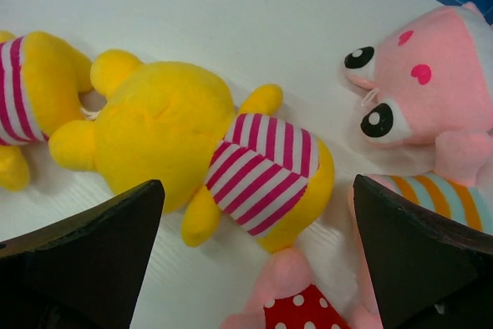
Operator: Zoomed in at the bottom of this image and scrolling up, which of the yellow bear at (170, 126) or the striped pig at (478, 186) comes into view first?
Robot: the striped pig
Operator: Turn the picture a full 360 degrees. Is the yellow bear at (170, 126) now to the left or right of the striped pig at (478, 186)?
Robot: left
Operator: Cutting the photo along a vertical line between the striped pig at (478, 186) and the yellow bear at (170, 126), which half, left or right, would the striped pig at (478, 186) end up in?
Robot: right
